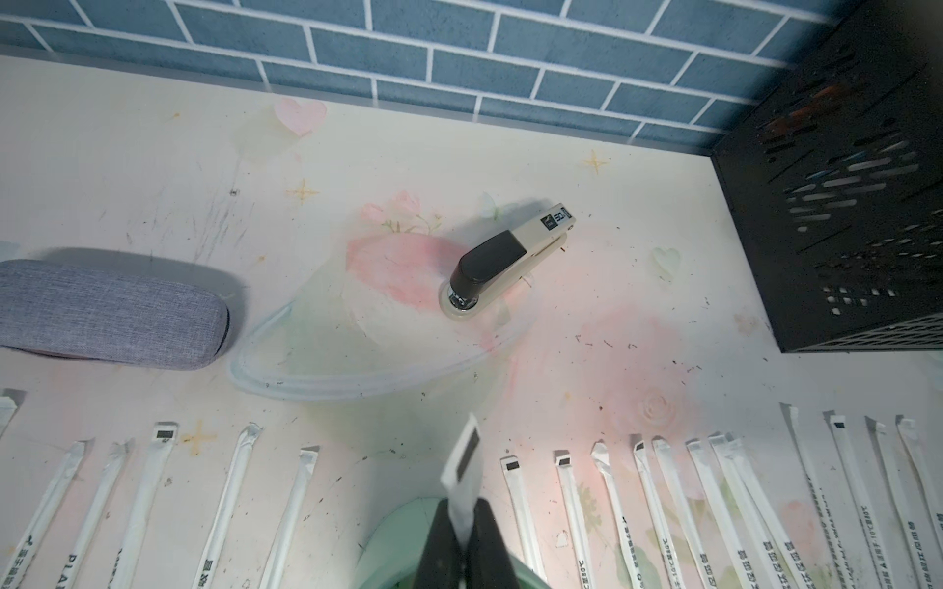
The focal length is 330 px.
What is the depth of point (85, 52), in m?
0.349
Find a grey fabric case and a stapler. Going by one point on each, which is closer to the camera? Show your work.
Grey fabric case: pixel (73, 311), depth ≈ 22.1 cm
Stapler: pixel (495, 264), depth ≈ 26.1 cm
Compare the depths: 22.1 < 26.1
Closer: grey fabric case
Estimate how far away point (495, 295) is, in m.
0.312
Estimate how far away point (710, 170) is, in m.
0.421
